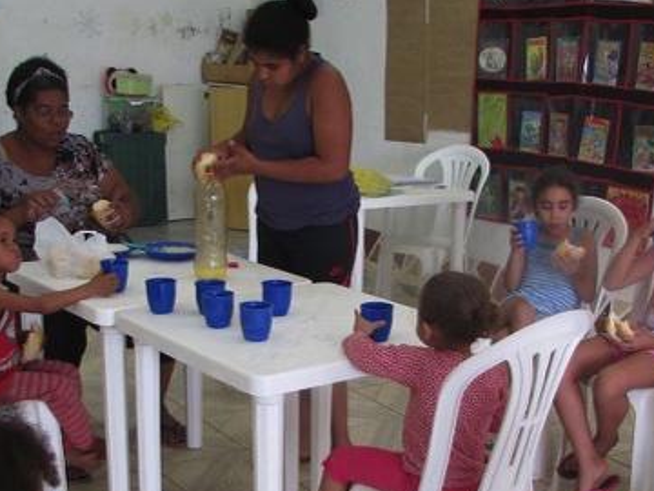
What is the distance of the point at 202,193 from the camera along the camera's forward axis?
3.04m

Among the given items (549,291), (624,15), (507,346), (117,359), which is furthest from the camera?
(624,15)

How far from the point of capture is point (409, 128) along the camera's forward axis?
18.8ft

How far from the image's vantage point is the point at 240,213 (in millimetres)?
6646

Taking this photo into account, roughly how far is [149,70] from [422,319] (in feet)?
16.3

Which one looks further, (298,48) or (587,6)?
(587,6)

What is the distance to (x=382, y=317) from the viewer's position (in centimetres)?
236

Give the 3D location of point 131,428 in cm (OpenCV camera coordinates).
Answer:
(-70, 65, 368)

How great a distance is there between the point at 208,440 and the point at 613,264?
1.46 m

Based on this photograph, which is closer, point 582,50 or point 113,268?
point 113,268

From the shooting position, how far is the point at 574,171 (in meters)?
4.77

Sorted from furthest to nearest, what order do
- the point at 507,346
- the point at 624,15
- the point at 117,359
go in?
1. the point at 624,15
2. the point at 117,359
3. the point at 507,346

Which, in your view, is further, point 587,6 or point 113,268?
point 587,6

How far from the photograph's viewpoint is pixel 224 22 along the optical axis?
702 cm

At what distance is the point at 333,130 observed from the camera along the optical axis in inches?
122

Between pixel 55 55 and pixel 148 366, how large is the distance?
4306 mm

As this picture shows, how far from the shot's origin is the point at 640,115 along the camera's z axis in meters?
4.46

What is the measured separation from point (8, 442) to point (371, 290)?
175 inches

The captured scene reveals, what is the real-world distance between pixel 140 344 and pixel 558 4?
2972 millimetres

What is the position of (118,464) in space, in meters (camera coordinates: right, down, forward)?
(-0.55, 0.58, 2.72)

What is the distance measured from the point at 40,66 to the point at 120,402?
113cm

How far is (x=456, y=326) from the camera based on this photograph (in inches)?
83.5

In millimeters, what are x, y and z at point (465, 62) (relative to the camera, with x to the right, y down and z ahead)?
(693, -904, 5321)
